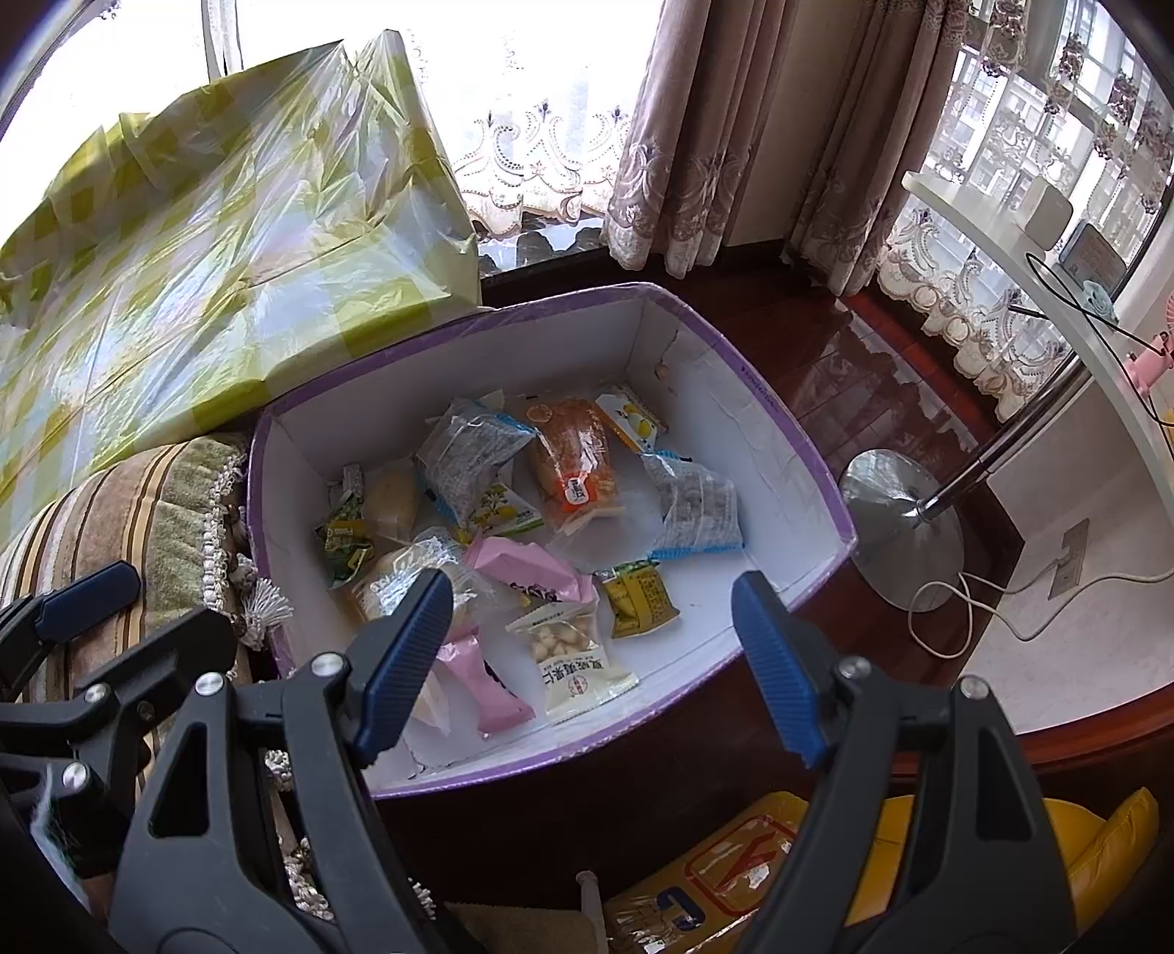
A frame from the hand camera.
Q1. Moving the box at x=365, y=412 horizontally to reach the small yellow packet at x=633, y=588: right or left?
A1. right

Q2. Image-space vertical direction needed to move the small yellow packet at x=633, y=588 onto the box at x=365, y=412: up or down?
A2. up

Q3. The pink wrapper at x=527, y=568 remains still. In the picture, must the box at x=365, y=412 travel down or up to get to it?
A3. down

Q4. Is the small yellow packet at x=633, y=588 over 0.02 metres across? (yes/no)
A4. Yes

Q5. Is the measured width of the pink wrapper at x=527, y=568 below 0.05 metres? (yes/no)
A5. Yes

